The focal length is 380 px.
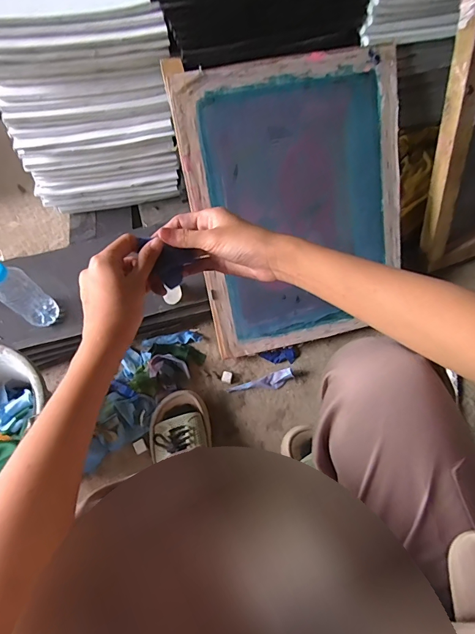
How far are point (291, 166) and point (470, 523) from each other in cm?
52.7

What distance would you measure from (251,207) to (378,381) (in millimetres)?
400

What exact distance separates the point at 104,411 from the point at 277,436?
314 millimetres

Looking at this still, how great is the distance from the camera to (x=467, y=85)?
1.906ft

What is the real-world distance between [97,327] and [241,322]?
1.371 ft

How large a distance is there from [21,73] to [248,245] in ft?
1.766

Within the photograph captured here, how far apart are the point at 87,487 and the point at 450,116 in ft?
2.818

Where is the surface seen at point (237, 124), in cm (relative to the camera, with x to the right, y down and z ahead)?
(-0.1, -29.8, 58.5)

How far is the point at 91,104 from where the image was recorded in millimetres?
663

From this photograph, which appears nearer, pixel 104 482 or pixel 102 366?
pixel 102 366

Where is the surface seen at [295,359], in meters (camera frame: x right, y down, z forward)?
(0.113, 0.084, 0.740)

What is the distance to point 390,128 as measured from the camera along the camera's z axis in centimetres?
63.0

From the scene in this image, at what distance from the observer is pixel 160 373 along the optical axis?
0.703 metres

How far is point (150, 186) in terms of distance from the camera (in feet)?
2.643

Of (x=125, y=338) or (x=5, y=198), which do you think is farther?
(x=5, y=198)

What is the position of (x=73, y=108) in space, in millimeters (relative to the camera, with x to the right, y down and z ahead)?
(-291, -370, 664)

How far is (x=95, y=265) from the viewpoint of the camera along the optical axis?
318mm

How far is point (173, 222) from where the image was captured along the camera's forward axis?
0.372m

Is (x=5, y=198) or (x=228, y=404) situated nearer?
(x=228, y=404)

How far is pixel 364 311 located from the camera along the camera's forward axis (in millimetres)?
318

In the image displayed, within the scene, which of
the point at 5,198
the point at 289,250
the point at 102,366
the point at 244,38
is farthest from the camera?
the point at 5,198

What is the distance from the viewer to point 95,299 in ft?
1.004

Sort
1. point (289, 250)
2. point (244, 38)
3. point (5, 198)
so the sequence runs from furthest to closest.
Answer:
point (5, 198) > point (244, 38) > point (289, 250)
